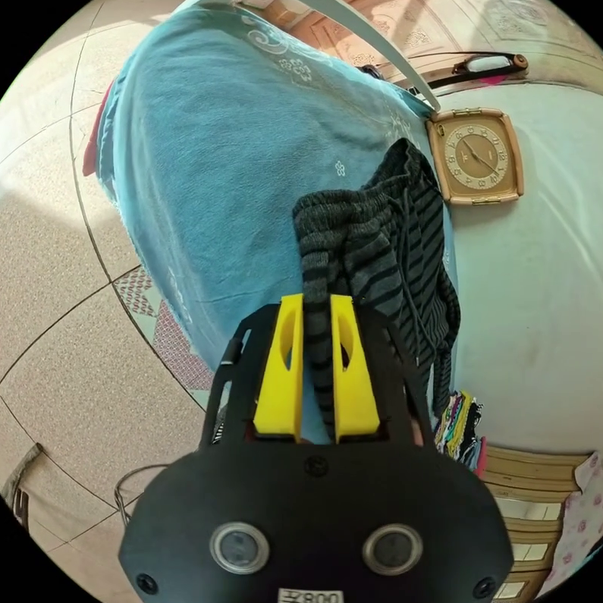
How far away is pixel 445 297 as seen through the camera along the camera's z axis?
3.100 ft

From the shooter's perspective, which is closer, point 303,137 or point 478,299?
point 303,137

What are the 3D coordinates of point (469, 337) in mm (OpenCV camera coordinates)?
(1515, 326, 1535)

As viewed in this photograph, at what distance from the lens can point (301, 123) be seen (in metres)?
0.292

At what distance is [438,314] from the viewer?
2.847 ft

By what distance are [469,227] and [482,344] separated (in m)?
1.066

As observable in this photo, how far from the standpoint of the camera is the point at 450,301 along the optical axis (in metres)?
0.948

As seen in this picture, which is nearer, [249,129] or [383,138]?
[249,129]

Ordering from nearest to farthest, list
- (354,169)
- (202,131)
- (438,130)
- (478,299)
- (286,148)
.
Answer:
(202,131)
(286,148)
(354,169)
(438,130)
(478,299)

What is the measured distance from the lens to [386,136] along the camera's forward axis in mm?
522

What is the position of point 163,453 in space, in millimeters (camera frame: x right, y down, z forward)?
(-916, 964, 1006)

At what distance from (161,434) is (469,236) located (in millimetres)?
2449

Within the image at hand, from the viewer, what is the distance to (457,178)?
3.144 feet

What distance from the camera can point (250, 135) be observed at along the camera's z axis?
0.238m

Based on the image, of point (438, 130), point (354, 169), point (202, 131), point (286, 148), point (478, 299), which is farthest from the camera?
point (478, 299)

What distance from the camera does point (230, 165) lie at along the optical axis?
9.00 inches

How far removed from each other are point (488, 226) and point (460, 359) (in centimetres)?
130.2

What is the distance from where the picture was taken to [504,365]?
1365mm

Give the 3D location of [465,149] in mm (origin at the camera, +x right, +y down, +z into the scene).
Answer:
(969, -935, 848)

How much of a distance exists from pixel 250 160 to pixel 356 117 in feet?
1.277

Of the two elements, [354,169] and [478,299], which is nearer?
[354,169]

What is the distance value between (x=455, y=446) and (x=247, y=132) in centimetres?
222.2

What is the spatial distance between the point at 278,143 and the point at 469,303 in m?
1.832
